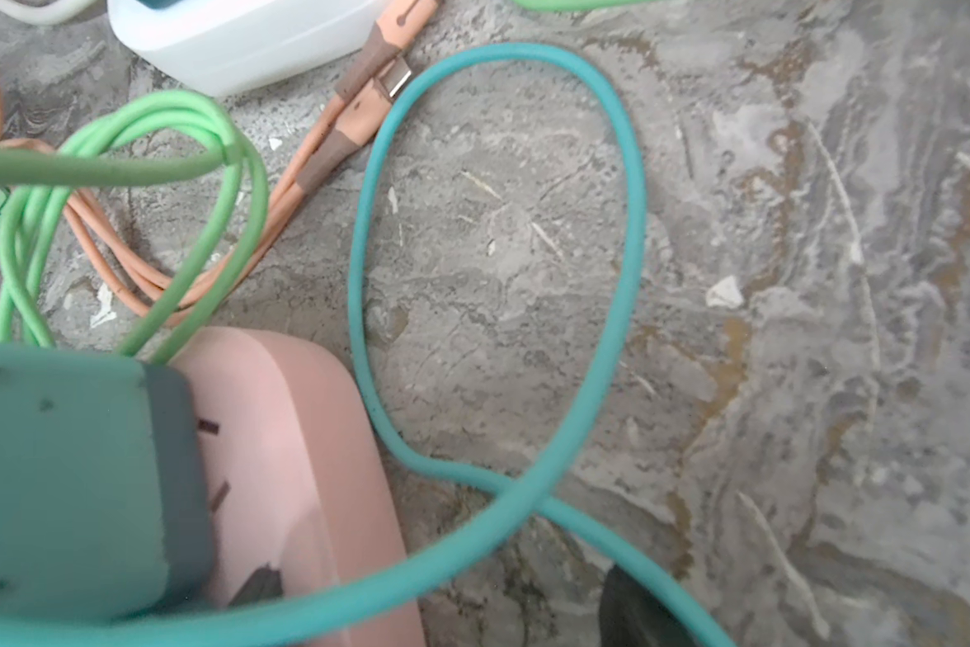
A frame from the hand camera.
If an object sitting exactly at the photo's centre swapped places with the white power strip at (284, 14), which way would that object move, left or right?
left
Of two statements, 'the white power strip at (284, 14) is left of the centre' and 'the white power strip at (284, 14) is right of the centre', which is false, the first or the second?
the second
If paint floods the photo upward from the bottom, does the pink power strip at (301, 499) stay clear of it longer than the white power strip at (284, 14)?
no
